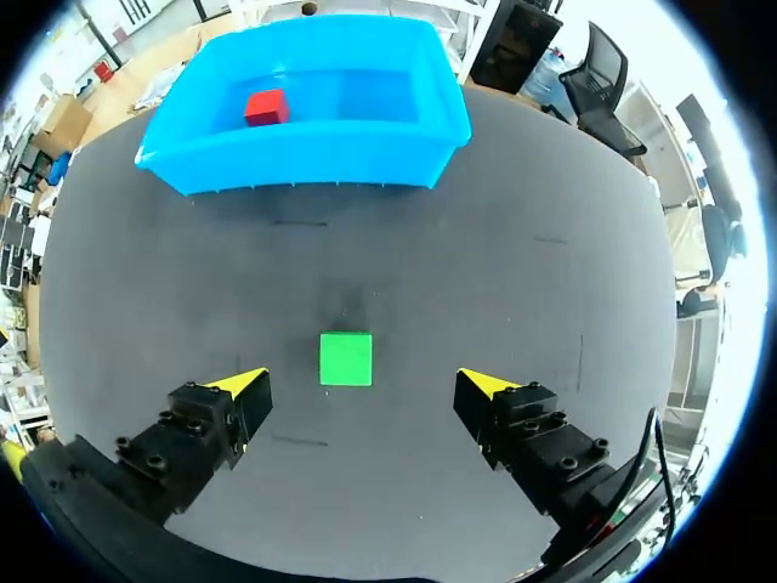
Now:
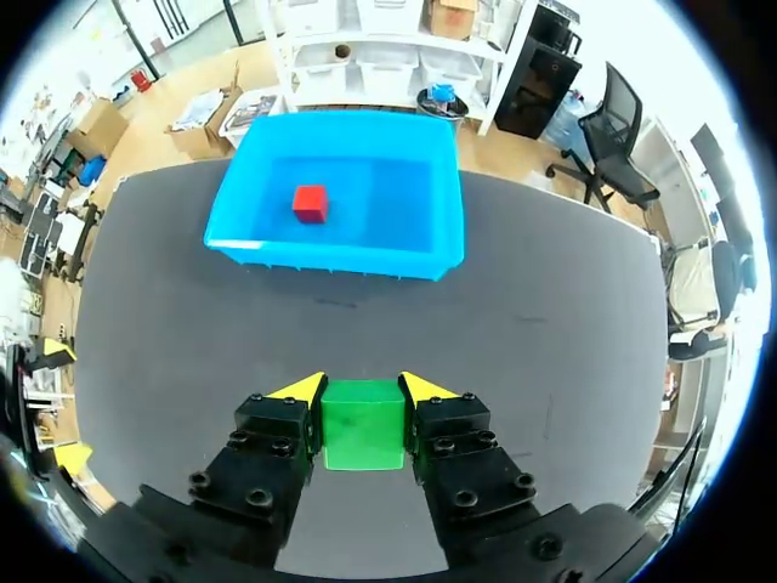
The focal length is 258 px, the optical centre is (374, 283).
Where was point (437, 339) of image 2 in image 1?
[439, 261]
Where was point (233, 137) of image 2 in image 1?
hidden
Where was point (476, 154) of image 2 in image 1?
hidden
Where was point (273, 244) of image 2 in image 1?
[214, 138]
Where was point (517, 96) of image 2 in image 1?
[494, 53]
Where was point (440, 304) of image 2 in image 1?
[437, 215]
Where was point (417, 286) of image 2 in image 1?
[405, 194]
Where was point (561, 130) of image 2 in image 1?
[541, 86]
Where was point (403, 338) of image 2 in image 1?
[393, 260]
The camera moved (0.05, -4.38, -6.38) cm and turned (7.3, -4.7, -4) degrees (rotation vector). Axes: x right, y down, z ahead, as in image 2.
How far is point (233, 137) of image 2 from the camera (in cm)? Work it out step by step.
Match in image 1: hidden, so can't triangulate
Depth ~ 106.1 cm
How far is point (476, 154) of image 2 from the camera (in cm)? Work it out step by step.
Match in image 1: hidden, so can't triangulate
Depth ~ 117.4 cm
